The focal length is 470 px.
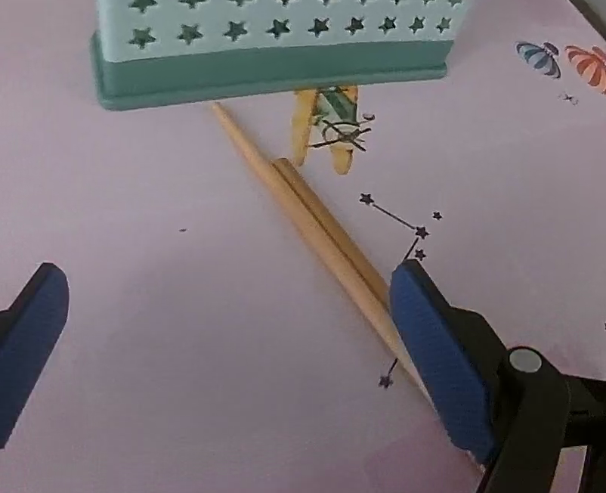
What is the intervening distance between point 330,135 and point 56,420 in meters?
0.151

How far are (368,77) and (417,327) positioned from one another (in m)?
0.148

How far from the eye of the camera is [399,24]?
193mm

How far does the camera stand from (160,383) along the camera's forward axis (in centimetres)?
12.8

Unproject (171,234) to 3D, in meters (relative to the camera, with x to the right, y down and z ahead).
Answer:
(-0.044, -0.003, 0.152)

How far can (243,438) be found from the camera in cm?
12.7

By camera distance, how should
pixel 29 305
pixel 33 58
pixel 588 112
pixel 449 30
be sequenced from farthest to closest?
pixel 588 112 > pixel 449 30 > pixel 33 58 > pixel 29 305

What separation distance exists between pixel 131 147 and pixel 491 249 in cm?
15.2

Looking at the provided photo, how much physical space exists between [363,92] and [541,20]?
246 millimetres

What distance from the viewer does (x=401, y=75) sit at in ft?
0.731

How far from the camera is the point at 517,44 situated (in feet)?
0.951

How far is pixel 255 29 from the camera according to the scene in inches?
6.51

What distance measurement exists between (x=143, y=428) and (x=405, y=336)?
7.5cm

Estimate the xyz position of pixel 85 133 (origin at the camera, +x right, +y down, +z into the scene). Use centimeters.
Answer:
(-8.4, -4.2, 16.1)

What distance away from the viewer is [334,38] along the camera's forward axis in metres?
0.186

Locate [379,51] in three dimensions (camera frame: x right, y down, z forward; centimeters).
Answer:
(3.9, -9.0, 20.4)

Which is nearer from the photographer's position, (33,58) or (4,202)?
(4,202)

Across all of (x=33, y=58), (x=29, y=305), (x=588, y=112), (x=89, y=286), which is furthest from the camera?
(x=588, y=112)

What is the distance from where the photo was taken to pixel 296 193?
0.171m

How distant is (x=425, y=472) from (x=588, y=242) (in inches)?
5.66

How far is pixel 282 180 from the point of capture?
0.170 m

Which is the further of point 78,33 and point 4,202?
point 78,33

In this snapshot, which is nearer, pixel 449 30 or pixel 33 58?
pixel 33 58
